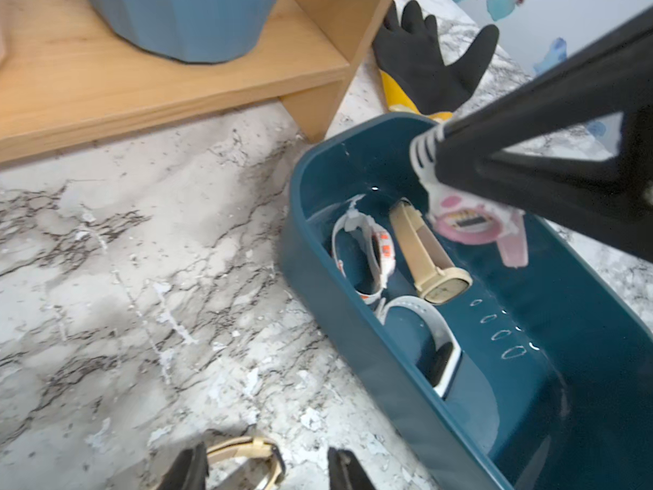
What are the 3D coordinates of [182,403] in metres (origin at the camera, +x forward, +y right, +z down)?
(0.183, -0.079, 0.081)

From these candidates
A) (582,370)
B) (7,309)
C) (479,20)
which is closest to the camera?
(7,309)

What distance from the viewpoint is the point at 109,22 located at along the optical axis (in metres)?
0.180

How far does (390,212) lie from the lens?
0.983ft

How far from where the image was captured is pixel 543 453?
0.264m

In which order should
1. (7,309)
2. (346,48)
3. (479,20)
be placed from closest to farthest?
(7,309) → (346,48) → (479,20)

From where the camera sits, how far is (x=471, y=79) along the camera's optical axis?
41.6 centimetres

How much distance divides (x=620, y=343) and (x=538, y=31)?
467 mm

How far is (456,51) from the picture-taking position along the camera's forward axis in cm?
51.7

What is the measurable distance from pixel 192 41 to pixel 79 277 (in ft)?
0.456

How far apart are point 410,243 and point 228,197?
0.447 ft

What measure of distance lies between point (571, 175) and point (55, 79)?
0.712 ft

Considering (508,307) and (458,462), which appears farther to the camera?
(508,307)

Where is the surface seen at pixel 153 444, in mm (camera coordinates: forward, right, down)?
(169, -89, 96)

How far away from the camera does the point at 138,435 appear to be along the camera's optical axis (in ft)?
0.550

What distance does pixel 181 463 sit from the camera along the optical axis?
8.0cm

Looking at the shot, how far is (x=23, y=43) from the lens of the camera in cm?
16.1

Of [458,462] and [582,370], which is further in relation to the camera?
[582,370]

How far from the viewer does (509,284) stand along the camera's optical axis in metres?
0.302

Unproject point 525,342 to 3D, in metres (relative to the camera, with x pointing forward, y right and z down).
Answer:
(0.303, 0.147, 0.070)

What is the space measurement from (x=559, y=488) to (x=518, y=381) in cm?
6.3

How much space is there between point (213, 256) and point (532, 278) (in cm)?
22.8

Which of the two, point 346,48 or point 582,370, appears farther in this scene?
point 582,370
